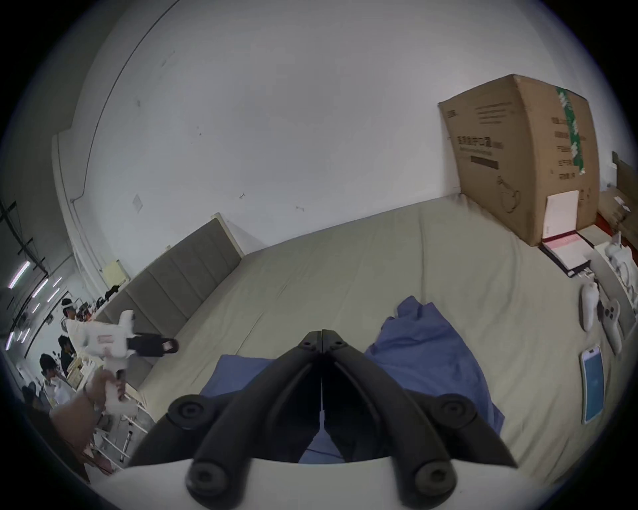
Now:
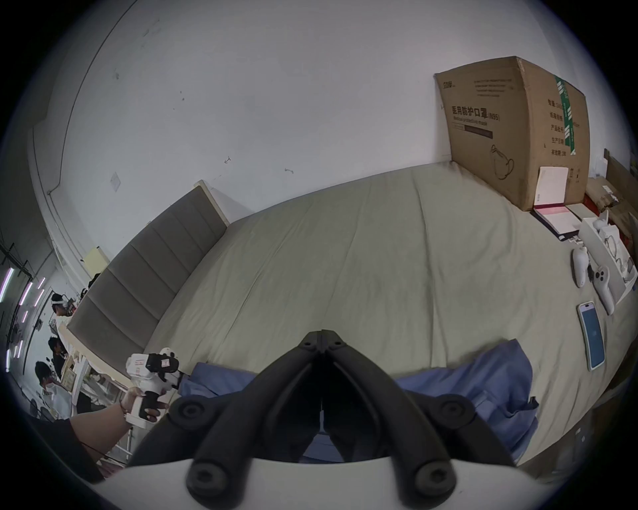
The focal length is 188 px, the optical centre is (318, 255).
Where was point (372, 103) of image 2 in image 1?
[379, 139]
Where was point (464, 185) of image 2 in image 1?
[471, 221]
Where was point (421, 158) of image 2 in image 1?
[430, 193]
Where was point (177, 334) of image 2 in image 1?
[185, 356]
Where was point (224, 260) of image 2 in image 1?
[235, 292]
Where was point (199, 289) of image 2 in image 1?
[209, 317]
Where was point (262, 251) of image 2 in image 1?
[269, 288]
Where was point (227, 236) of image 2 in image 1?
[240, 268]
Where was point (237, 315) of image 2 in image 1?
[239, 349]
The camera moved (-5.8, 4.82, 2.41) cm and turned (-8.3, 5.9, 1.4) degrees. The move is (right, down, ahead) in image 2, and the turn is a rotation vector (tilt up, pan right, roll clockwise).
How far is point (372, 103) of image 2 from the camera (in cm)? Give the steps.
Same point in image 1: (379, 139)
Lens distortion: too large to triangulate
Depth by eye ≈ 71.2 cm
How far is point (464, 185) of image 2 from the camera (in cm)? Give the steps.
Same point in image 1: (471, 221)
Lens distortion: too large to triangulate
Depth by eye ≈ 56.9 cm
